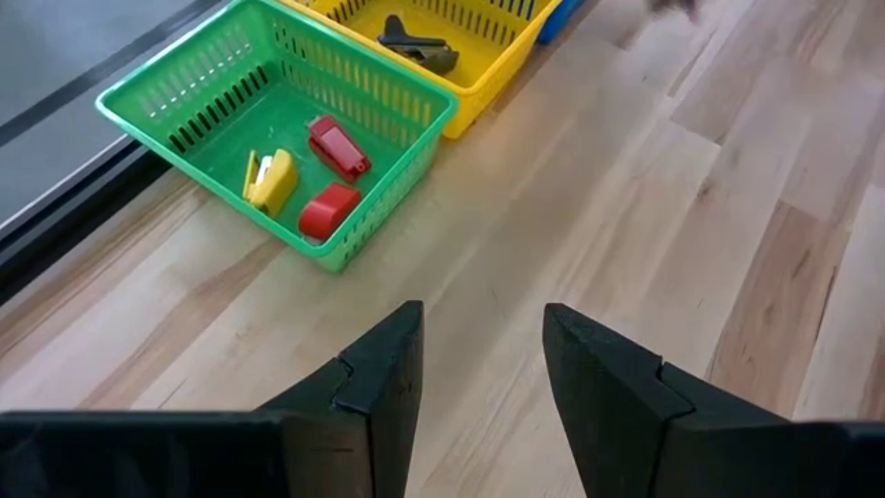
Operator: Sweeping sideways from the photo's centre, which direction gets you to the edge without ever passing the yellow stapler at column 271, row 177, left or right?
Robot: Right
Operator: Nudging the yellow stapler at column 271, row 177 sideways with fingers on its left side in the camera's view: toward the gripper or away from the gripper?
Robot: Toward the gripper
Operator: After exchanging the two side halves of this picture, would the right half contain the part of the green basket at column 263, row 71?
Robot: Yes
